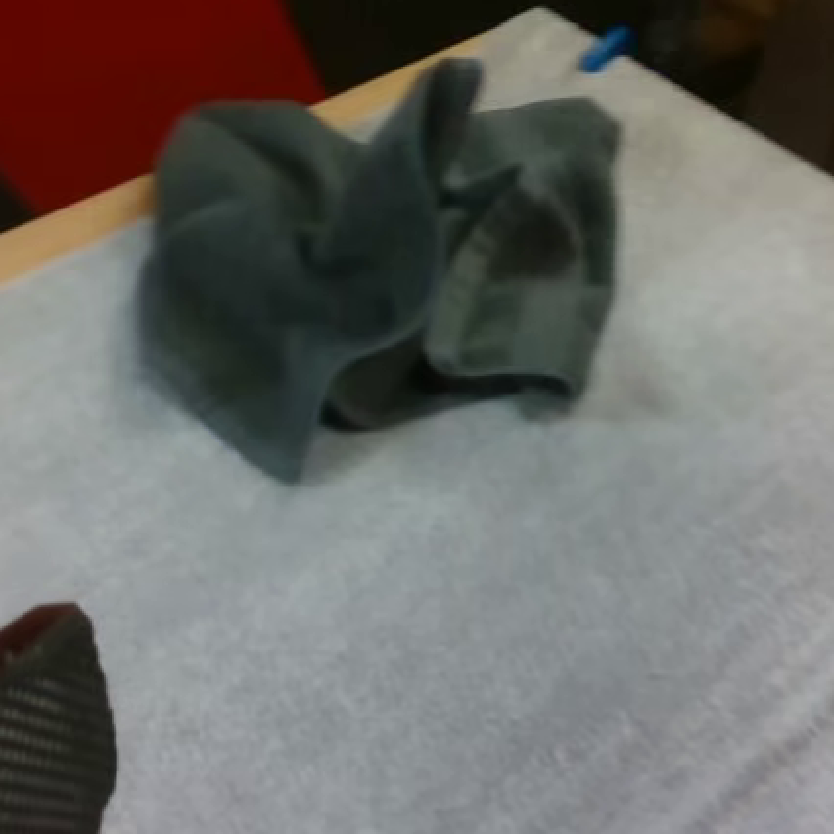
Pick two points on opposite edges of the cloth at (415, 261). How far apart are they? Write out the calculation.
Actual size ~ 25.3 cm
Edge pixels: (140, 313), (614, 225)
Size in the image = sqrt((614 - 140)**2 + (313 - 225)**2) = 482 px
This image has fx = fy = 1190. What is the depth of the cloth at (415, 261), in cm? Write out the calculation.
Depth = focal length * actual size / size in the image = 1190 * 25.3 / 482 = 62.5 cm
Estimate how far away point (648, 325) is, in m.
0.61
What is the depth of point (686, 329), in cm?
60.7
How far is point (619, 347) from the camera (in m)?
0.59
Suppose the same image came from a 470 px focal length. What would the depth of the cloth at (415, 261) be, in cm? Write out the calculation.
Depth = focal length * actual size / size in the image = 470 * 25.3 / 482 = 24.7 cm
